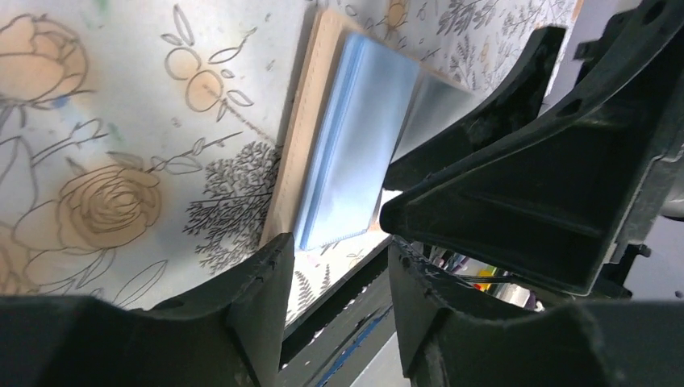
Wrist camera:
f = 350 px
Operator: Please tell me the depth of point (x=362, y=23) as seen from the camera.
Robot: About 14.7 cm
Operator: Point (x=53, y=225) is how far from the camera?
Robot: About 8.8 cm
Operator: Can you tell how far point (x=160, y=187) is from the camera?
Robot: About 10.6 cm
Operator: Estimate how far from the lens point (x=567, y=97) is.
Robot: About 12.1 cm
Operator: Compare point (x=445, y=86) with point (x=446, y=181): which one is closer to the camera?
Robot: Point (x=446, y=181)
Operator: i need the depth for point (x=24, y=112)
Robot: About 7.5 cm
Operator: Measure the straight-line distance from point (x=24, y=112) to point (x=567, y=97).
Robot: About 15.6 cm
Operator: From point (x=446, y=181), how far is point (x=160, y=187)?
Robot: About 10.1 cm
